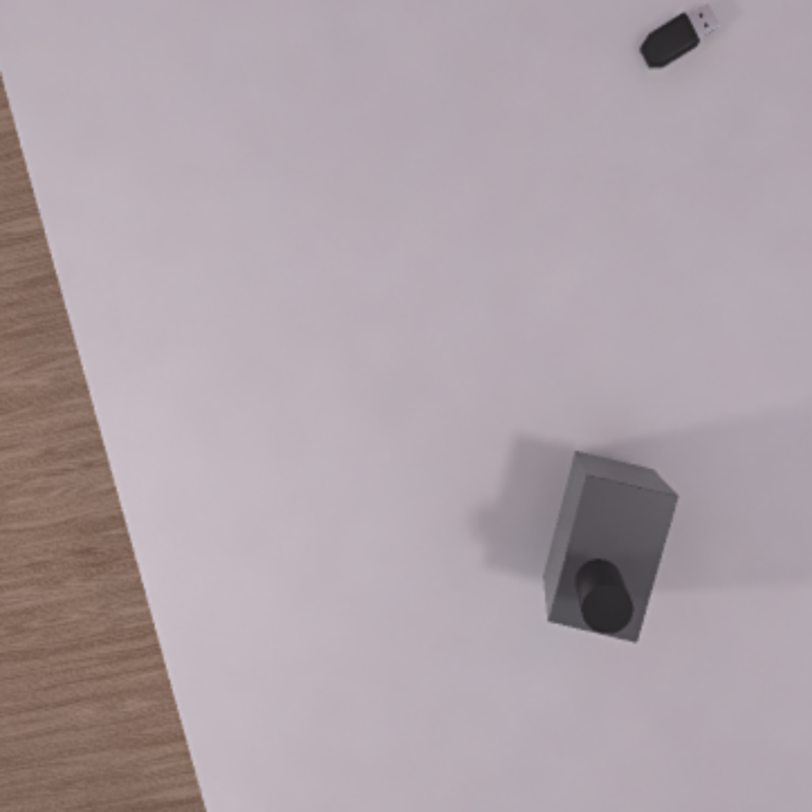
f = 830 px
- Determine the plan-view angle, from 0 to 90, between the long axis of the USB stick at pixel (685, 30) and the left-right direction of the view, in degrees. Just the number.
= 31
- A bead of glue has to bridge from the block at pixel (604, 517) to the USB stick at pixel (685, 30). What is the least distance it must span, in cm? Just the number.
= 20
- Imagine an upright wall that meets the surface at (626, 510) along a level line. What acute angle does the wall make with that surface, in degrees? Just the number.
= 90
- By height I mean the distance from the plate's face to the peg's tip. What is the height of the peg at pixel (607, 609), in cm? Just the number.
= 4
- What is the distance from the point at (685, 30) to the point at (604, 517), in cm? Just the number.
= 24
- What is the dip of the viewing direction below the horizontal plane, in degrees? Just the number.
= 81
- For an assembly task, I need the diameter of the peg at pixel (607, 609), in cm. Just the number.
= 2
